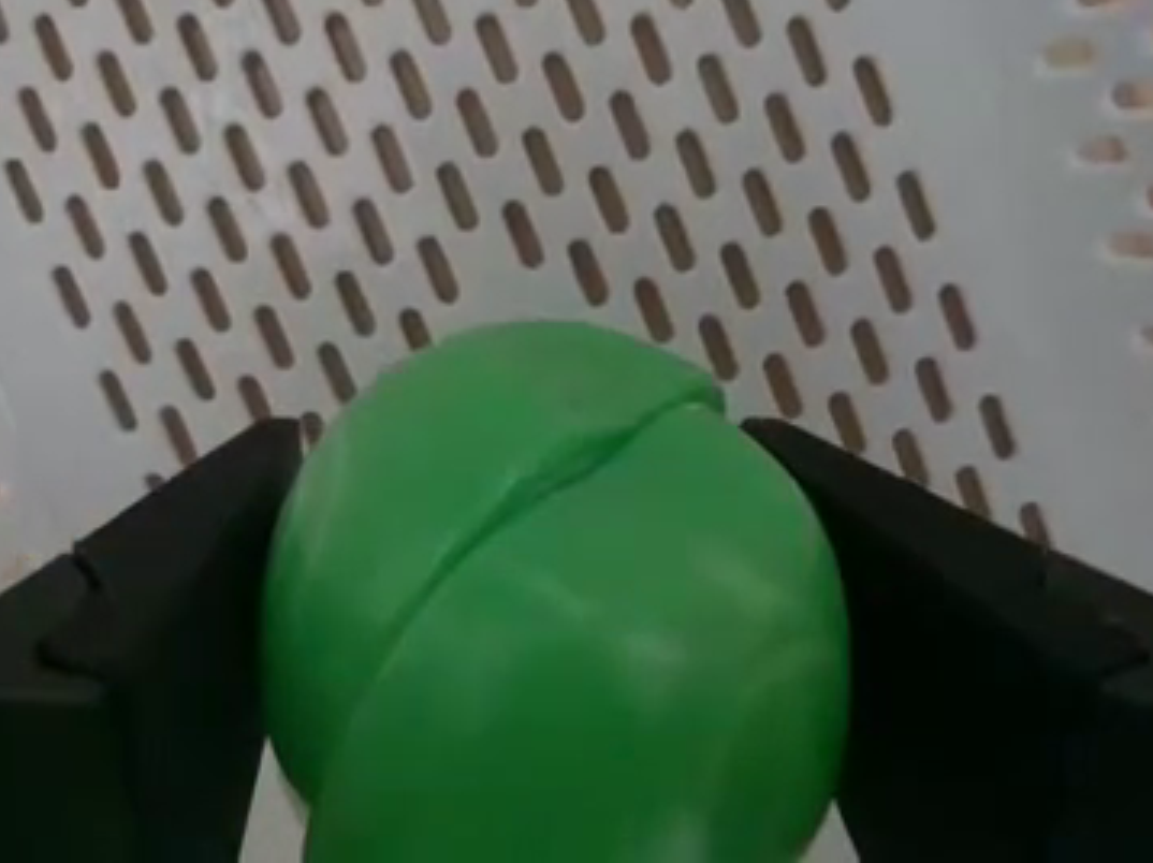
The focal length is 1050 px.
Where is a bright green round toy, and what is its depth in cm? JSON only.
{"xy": [562, 642], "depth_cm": 6.6}
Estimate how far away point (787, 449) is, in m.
0.098
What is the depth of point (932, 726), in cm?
7.4
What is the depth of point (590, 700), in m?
0.065
